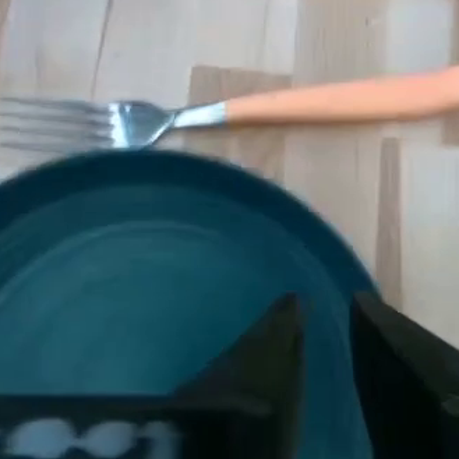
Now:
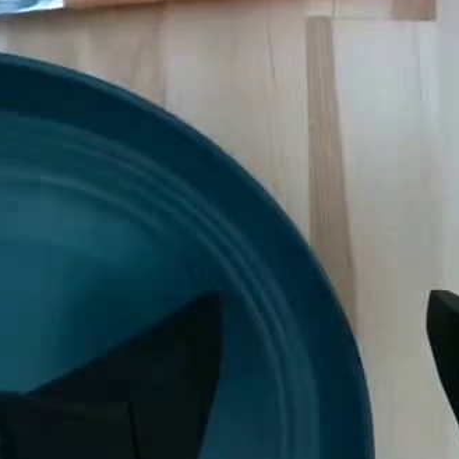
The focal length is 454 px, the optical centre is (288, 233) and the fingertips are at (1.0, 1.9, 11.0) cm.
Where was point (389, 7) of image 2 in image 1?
[441, 136]
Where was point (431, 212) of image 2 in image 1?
out of view
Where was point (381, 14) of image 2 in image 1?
[435, 140]
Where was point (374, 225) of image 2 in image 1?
[421, 291]
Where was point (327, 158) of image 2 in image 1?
[389, 238]
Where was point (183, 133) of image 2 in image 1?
[286, 197]
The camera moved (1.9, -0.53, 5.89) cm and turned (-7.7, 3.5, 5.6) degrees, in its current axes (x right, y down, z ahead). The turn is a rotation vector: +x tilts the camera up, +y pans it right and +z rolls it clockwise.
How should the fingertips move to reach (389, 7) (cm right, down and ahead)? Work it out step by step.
Same point in image 1: (441, 136)
Lens distortion: small
Corrected for the turn = (441, 136) rotated by (7.7, -3.5, -5.6) degrees = (403, 59)
Disparity in y = 59 − 7 = 52 px
Pixels from centre = 59 − 233 = -174 px
Depth = (focal length × move down − pixels from centre × move ahead) / disparity = (454 × (-0.53) − (-174) × 5.89) / 52 = (-240.62 − (-1024.86)) / 52 = 784.24 / 52 = 15.1 cm
Right of the camera = (x − centre x) × depth / focal length = (389 − 288) × 15.1 / 454 = 3.4 cm
Down from the camera = (y − centre y) × depth / focal length = (7 − 233) × 15.1 / 454 = -7.5 cm
Offset = (right, down, depth) − fingertips = (3.4, -7.5, 15.1) − (1.0, 1.9, 11.0) = (2.4, -9.4, 4.1) cm
Is that point where the fingertips would close? no
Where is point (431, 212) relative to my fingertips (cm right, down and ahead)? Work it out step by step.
Same point in image 1: out of view, so can't triangulate
Depth ≈ 14.7 cm
Right of the camera = (x − centre x) × depth / focal length = (431 − 288) × 14.7 / 454 = 4.6 cm
Down from the camera = (y − centre y) × depth / focal length = (212 − 233) × 14.7 / 454 = -0.7 cm
Offset = (right, down, depth) − fingertips = (4.6, -0.7, 14.7) − (1.0, 1.9, 11.0) = (3.6, -2.6, 3.7) cm
Is that point where the fingertips would close? no
